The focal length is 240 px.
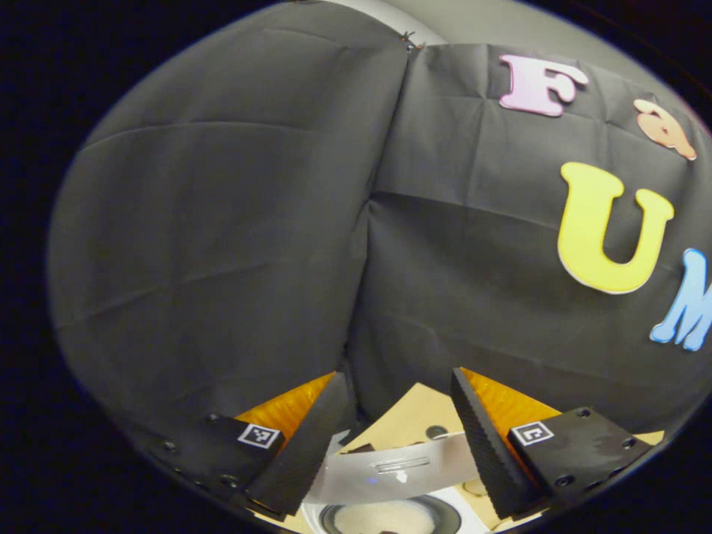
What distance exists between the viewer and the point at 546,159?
39.1cm

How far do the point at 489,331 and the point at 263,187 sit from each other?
0.74m

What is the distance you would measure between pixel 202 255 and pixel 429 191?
62.1cm

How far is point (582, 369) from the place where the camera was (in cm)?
38.2

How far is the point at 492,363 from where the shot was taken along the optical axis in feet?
1.89

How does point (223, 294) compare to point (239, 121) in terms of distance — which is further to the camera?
point (223, 294)

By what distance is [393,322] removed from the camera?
2.520ft

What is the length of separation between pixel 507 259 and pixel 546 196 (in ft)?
0.71

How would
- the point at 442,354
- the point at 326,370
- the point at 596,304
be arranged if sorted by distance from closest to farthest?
the point at 596,304, the point at 442,354, the point at 326,370

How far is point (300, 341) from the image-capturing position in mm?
726

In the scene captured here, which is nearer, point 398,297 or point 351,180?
point 351,180

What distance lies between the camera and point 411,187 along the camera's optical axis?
633mm

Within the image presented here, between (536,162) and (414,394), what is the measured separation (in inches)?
33.11

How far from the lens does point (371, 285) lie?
788 millimetres

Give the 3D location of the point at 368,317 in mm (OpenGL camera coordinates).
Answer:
(43, -204, -830)

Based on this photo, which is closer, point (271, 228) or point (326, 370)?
point (271, 228)

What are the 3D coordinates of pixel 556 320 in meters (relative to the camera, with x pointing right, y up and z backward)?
(0.516, -0.161, -0.439)

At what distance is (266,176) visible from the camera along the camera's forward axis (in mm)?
511

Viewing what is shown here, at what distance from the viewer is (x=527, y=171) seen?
43.0 centimetres

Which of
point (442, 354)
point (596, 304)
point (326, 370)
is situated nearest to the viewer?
point (596, 304)

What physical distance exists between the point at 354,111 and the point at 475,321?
782 mm

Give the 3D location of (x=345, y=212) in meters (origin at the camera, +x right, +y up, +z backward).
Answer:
(-0.032, 0.180, -0.676)

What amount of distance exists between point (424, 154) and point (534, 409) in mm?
697
